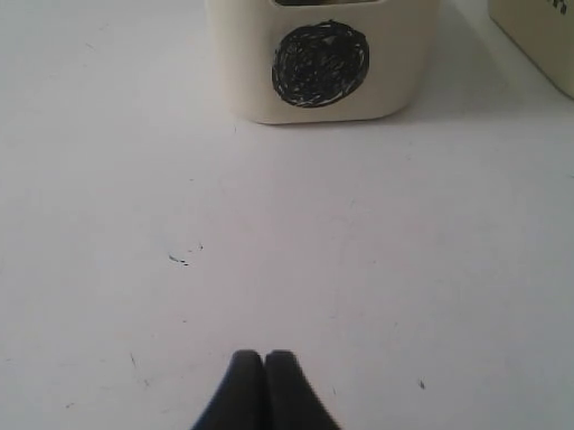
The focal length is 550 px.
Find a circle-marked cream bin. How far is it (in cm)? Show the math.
Position in the image: (328, 62)
Edge pixels: (219, 61), (425, 61)
Apparent size = 425 - 219 = 206 px
True size ≈ 15.1 cm
Depth = focal length · true size / apparent size = 550 · 15.1 / 206 = 40.3 cm
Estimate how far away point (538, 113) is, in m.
0.426
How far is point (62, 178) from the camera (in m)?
0.390
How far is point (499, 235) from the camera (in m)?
0.330
